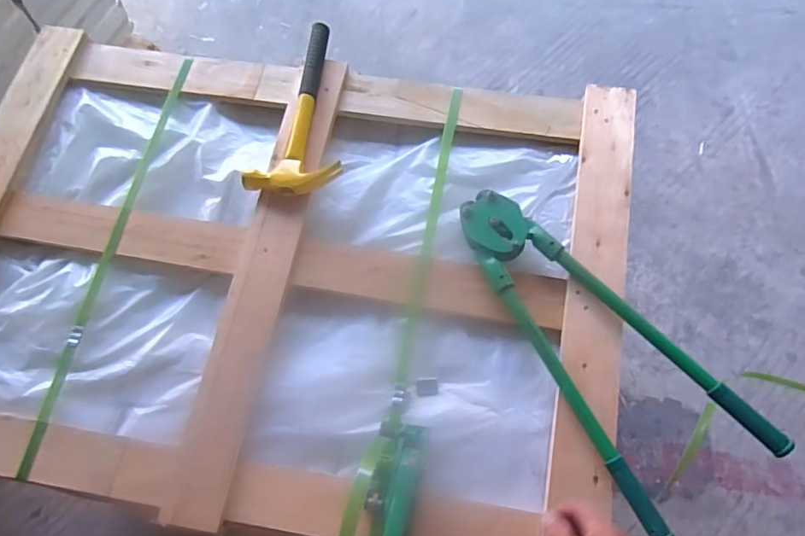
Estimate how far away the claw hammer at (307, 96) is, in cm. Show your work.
Edge pixels: (326, 23), (246, 189)
Physical span parallel to the image plane ≈ 29.1 cm
Span in pixels = √((326 - 246)² + (189 - 23)²) = 184 px
Focal length ≈ 500 px
Depth = focal length · physical span / span in pixels = 500 · 29.1 / 184 = 79.1 cm
